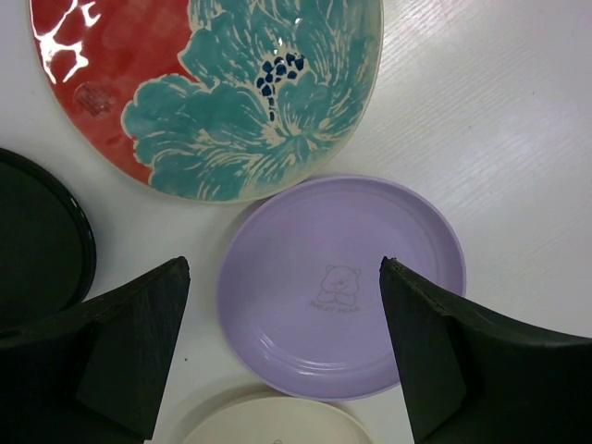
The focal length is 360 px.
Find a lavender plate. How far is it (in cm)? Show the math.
Position in the image: (302, 321)
Opposite edges: (264, 379), (406, 189)
Apparent span = sqrt((406 - 264)**2 + (379 - 189)**2) = 237 px
Real span ~ 19.9 cm
Depth = focal length * real span / apparent span = 360 * 19.9 / 237 = 30.2 cm
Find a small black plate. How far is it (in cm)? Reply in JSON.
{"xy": [48, 250], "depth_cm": 27.3}
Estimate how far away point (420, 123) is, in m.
0.272
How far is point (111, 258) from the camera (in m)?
0.289
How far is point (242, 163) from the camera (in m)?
0.258
